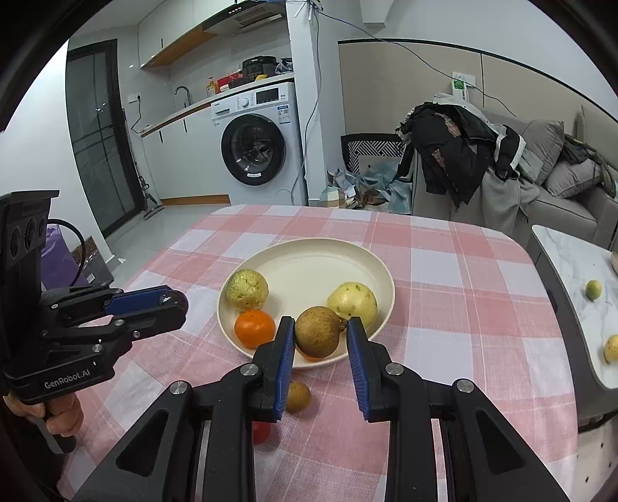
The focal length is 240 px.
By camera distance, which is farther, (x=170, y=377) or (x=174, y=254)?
(x=174, y=254)

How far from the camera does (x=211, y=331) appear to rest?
24.1cm

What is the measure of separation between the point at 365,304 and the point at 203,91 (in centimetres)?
237.2

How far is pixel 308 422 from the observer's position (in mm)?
159

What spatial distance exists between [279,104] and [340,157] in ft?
1.958

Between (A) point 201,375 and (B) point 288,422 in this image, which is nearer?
(B) point 288,422

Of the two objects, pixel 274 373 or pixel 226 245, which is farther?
pixel 226 245

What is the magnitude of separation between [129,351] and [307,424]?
9.59 inches

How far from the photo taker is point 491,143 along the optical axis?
77.0 centimetres

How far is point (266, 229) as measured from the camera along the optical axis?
416 millimetres

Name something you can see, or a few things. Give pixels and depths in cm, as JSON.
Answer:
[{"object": "small brown fruit", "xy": [297, 396], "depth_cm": 15.8}, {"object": "pale yellow fruit", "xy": [353, 303], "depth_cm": 19.5}, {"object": "red fruit", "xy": [261, 433], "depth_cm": 13.7}, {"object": "orange", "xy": [255, 328], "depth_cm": 20.3}, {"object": "cream plate", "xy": [325, 267], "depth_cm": 30.3}, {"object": "green-yellow fruit", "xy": [246, 290], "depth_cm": 23.0}]

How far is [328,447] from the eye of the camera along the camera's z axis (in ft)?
0.462

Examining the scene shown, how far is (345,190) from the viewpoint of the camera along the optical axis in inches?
52.65

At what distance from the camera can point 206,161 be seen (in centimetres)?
150.8

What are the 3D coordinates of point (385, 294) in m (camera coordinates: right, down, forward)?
(0.068, 0.029, 0.238)

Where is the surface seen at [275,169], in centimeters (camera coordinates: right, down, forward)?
(-25.8, -56.2, 126.9)

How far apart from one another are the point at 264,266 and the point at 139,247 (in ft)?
5.529

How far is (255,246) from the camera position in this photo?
37.4cm
